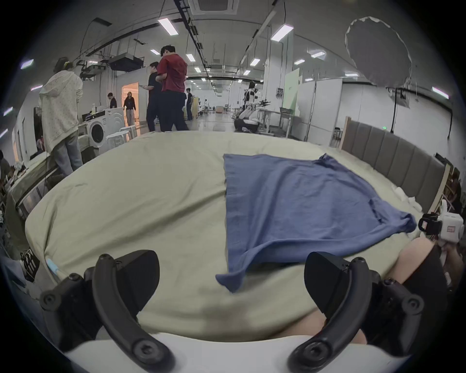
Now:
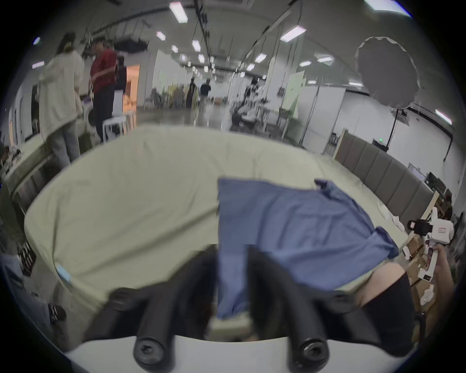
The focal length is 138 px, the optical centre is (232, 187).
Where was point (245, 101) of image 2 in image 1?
[246, 105]
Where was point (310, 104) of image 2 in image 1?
[310, 100]
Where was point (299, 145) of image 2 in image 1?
[304, 141]
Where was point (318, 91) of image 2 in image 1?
[316, 86]
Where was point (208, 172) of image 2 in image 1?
[209, 163]
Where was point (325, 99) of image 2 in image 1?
[323, 93]
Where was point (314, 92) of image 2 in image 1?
[312, 87]
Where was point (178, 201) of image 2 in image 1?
[175, 190]
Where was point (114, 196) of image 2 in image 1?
[110, 192]
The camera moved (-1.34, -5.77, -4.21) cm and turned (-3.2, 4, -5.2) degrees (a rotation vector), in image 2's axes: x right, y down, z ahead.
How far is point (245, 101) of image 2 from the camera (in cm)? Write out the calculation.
Same point in image 1: (246, 105)
Lens distortion: too large to triangulate
Depth: about 354.9 cm
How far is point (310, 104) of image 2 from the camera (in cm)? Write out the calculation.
Same point in image 1: (310, 100)
Lens distortion: too large to triangulate
Depth: about 291.5 cm
